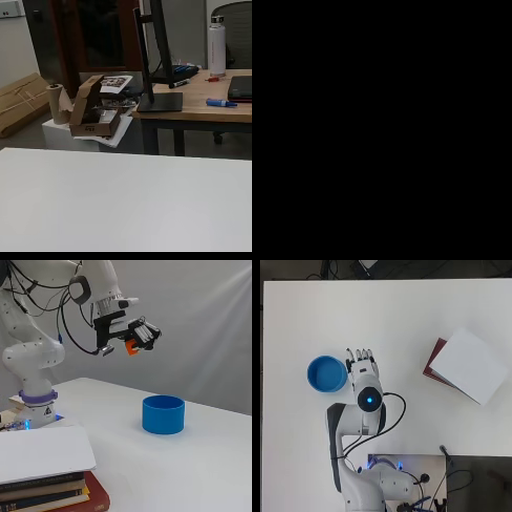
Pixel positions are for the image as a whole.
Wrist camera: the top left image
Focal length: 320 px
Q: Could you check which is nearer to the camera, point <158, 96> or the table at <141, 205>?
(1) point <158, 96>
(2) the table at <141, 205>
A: 2
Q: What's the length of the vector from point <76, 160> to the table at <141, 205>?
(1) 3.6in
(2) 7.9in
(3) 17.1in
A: 2
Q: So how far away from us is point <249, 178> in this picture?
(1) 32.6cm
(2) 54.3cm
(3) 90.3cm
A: 2
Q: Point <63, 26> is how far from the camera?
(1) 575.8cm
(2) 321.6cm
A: 2
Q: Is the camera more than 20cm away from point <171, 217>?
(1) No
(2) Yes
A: 2
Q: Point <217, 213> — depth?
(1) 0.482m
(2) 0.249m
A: 1
